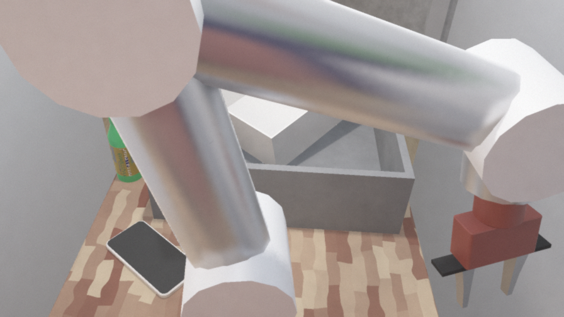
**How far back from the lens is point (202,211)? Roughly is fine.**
approx. 36 cm

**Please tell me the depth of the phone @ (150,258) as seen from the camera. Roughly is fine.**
approx. 68 cm

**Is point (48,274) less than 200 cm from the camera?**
yes

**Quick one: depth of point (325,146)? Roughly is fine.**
approx. 92 cm

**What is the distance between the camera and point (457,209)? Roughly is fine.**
approx. 114 cm

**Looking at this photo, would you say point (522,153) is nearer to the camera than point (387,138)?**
yes

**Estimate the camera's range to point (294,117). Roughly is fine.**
approx. 93 cm

